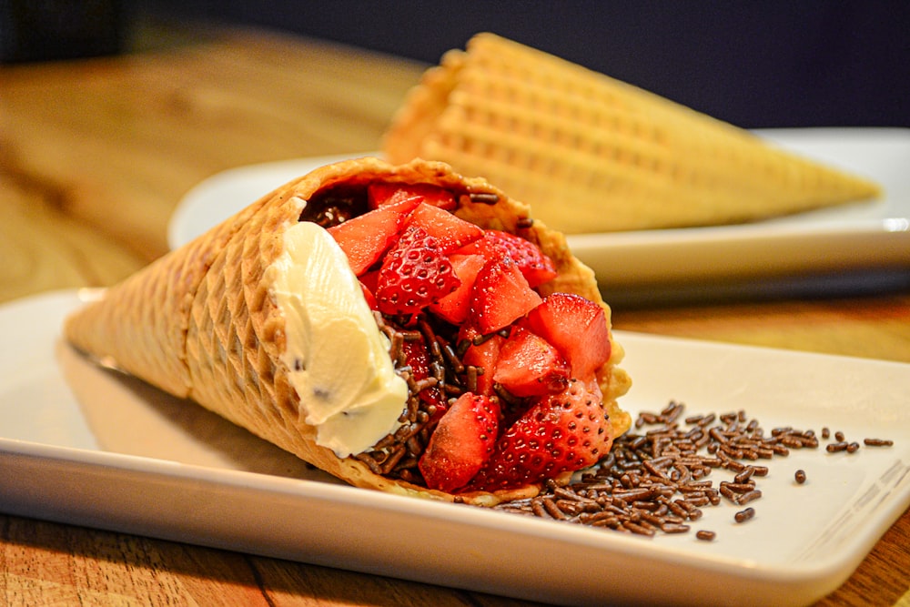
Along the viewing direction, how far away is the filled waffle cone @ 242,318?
30.8 centimeters

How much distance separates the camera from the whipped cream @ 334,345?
28.5 centimeters

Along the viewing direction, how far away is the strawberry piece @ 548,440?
30.2 centimeters

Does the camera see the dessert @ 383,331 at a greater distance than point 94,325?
no

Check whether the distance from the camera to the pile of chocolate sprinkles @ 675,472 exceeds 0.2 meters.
yes

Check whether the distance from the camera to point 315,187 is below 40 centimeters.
yes

